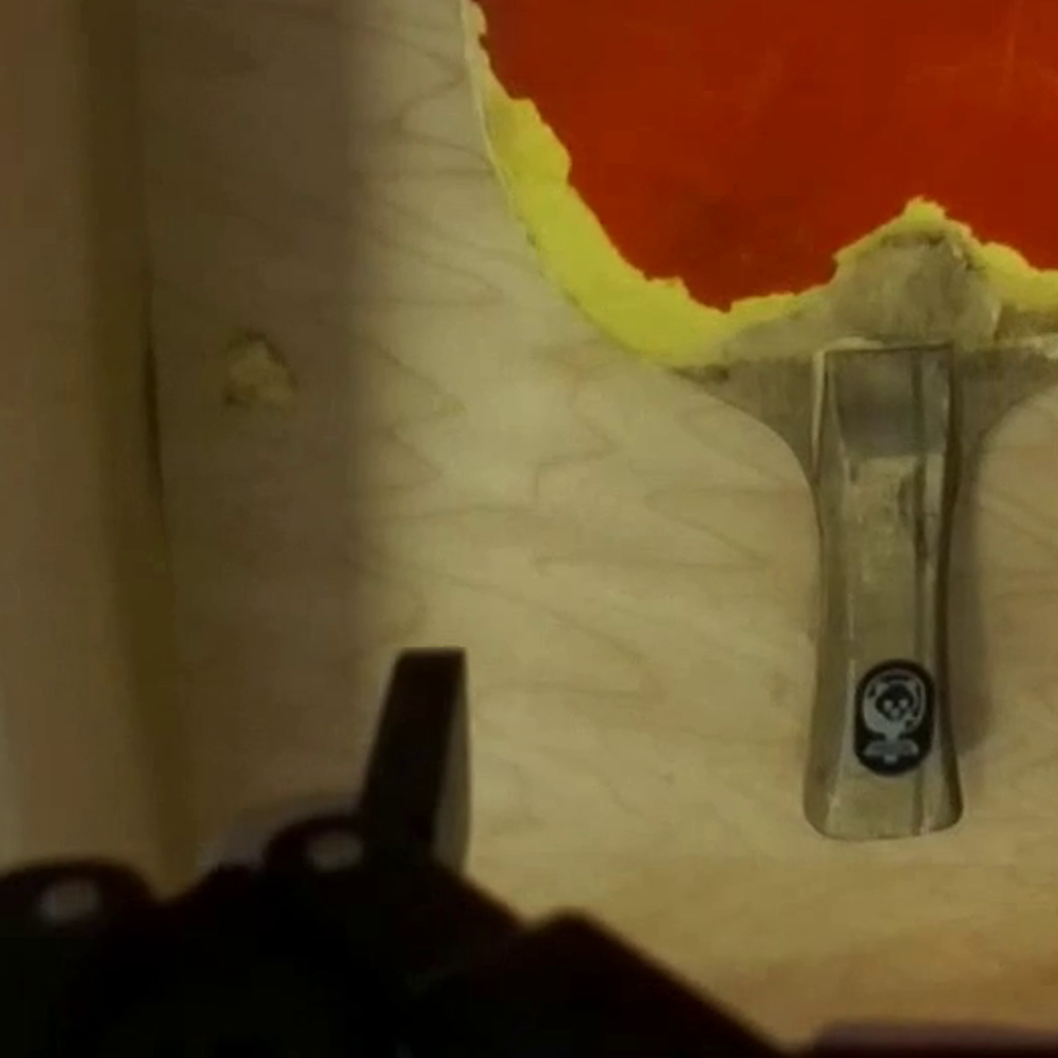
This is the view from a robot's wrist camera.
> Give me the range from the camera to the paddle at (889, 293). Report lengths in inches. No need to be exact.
11 inches
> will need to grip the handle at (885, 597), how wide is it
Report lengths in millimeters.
25 millimeters
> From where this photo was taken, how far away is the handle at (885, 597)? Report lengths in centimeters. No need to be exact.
29 centimeters
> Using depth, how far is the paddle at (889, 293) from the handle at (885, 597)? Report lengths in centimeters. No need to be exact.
6 centimeters
